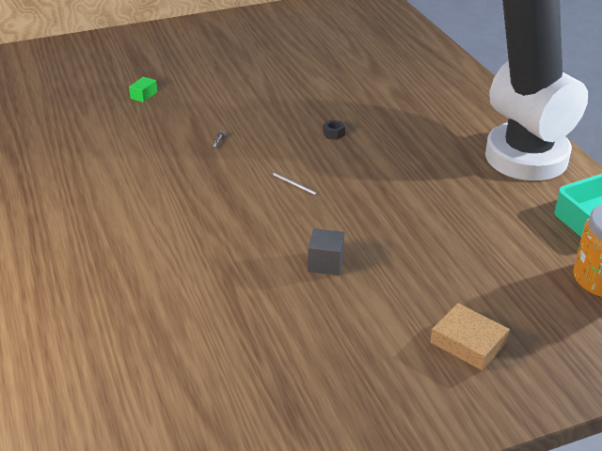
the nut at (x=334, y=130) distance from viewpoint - 1387mm
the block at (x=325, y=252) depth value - 1111mm
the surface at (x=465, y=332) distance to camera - 1016mm
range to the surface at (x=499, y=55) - 3690mm
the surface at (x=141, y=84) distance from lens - 1493mm
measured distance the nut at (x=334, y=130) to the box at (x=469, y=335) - 493mm
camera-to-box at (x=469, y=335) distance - 1011mm
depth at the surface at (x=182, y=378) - 991mm
